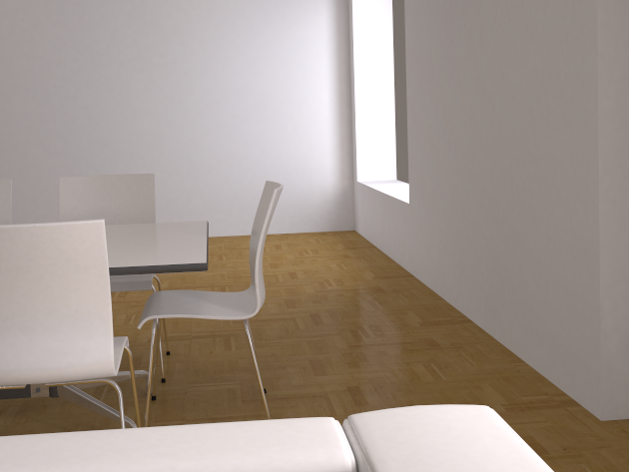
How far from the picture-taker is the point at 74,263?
250 centimetres

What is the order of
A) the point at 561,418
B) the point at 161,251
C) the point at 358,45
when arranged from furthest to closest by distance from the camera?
the point at 358,45 → the point at 561,418 → the point at 161,251

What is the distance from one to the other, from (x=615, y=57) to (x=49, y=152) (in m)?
6.56

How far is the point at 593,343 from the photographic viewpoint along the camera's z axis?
346cm

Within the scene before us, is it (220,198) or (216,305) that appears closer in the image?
(216,305)

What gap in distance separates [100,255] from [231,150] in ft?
21.1

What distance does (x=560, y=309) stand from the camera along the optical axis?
3.77 metres

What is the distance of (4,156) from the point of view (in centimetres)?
861

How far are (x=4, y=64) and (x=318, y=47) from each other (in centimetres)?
308

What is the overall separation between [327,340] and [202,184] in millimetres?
4422

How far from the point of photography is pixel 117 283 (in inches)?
159

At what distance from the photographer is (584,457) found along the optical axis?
3.09 metres

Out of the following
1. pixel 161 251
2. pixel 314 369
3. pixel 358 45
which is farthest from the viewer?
pixel 358 45

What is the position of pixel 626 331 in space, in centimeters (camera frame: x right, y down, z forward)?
(119, 36, 340)

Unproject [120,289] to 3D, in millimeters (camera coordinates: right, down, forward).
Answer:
(-874, 241, 4012)

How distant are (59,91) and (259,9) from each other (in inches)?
83.6

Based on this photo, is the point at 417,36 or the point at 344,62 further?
the point at 344,62

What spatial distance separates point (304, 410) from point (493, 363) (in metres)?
1.06

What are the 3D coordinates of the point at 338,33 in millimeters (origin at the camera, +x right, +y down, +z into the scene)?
(247, -2046, 8824)

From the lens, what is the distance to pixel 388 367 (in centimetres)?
422

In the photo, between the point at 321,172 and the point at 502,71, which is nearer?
the point at 502,71

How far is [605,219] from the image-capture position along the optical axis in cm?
333

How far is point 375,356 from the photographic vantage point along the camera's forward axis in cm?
442
